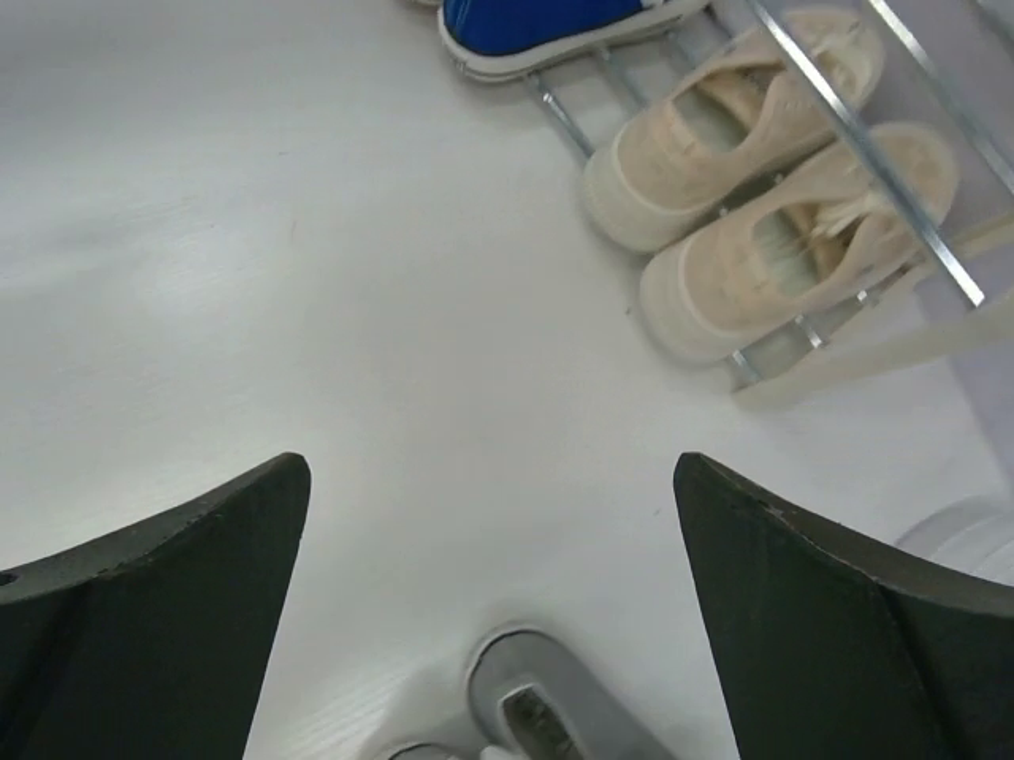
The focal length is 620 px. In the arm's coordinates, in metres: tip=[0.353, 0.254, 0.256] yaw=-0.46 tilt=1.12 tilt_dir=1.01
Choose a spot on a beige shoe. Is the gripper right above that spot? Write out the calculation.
Beige shoe: at (740, 117)
Spot straight below the gripper: (415, 508)
Gap right in the picture ≈ 0.174 m
Gap up in the picture ≈ 0.225 m
Picture right, in the arm's axes = (cos(yaw), sin(yaw)) = (cos(-0.46), sin(-0.46)) = (0.896, -0.444)
Picture up, in the arm's axes = (-sin(yaw), cos(yaw)) = (0.444, 0.896)
Move = gap right × picture right + gap up × picture up = 0.174 × (0.896, -0.444) + 0.225 × (0.444, 0.896) = (0.256, 0.124) m
New position = tip + move = (0.353, 0.254) + (0.256, 0.124) = (0.609, 0.378) m
Length of the move = √(0.256² + 0.124²) = 0.284 m
Lined up (within 0.02 m)? 0.284 ≥ 0.02, so no
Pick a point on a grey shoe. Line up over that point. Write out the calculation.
Grey shoe: at (536, 703)
Spot straight below the gripper: (415, 508)
Gap right in the picture ≈ 0.058 m
Gap up in the picture ≈ -0.096 m
Picture right, in the arm's axes = (cos(yaw), sin(yaw)) = (cos(-0.46), sin(-0.46)) = (0.896, -0.444)
Picture up, in the arm's axes = (-sin(yaw), cos(yaw)) = (0.444, 0.896)
Move = gap right × picture right + gap up × picture up = 0.058 × (0.896, -0.444) + (-0.096) × (0.444, 0.896) = (0.009, -0.112) m
New position = tip + move = (0.353, 0.254) + (0.009, -0.112) = (0.362, 0.142) m
Length of the move = √(0.009² + (-0.112)²) = 0.112 m
Already lined up (within 0.02 m)? 0.112 ≥ 0.02, so no
